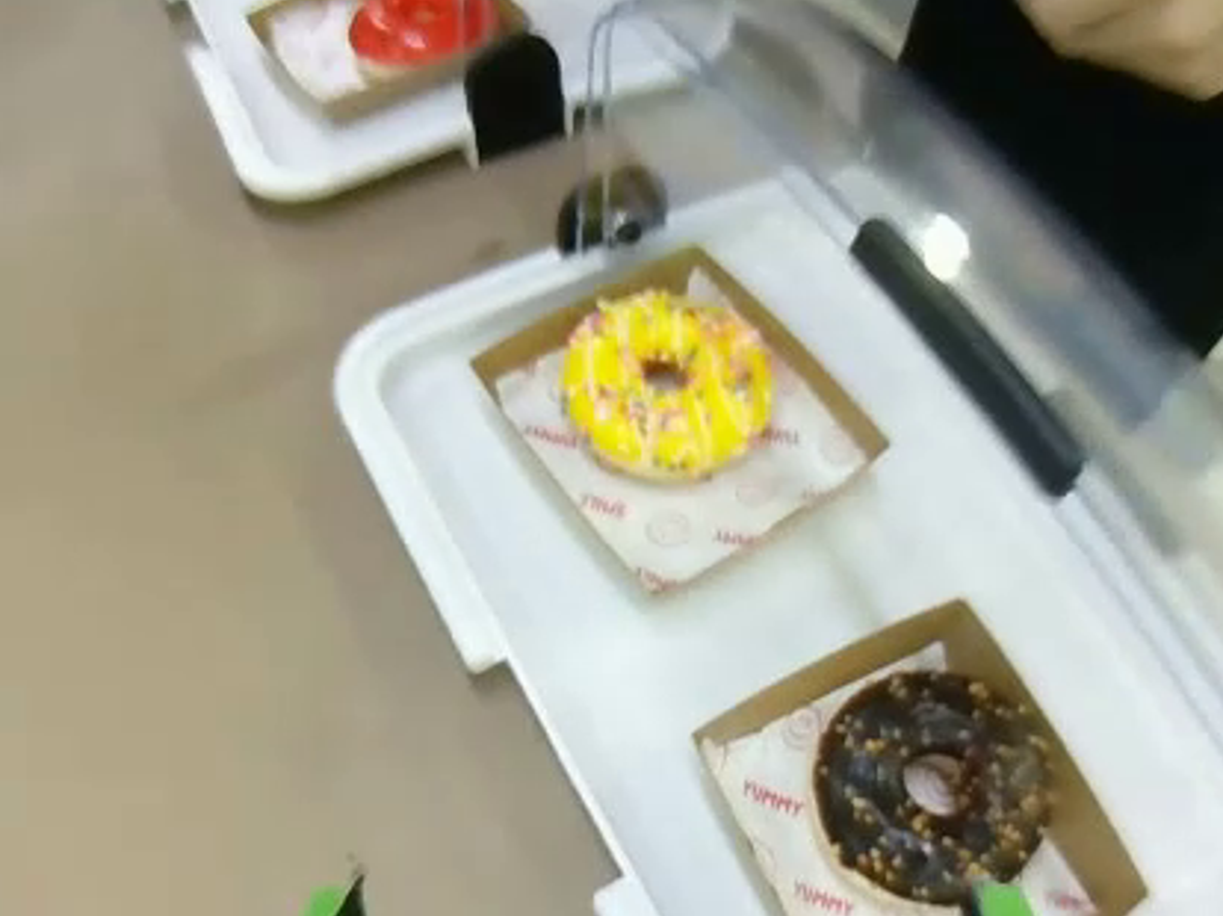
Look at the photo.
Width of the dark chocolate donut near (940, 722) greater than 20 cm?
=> No.
